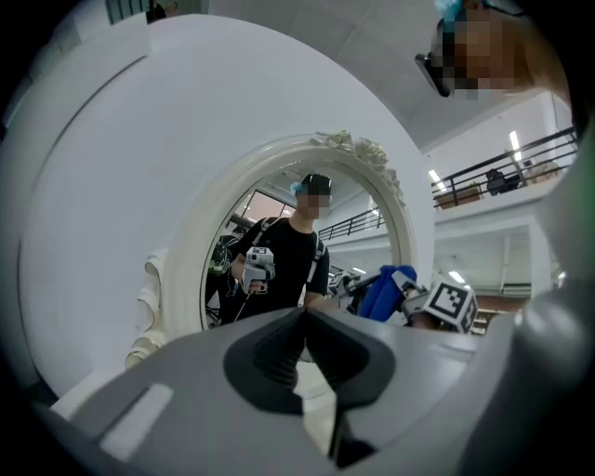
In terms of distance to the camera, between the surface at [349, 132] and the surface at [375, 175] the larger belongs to the surface at [375, 175].
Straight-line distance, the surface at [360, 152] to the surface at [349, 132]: 53 millimeters.
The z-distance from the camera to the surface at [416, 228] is 422 millimeters.
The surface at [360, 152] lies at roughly 291 millimeters from the camera.
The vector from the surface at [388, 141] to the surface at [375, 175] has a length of 303 millimeters.
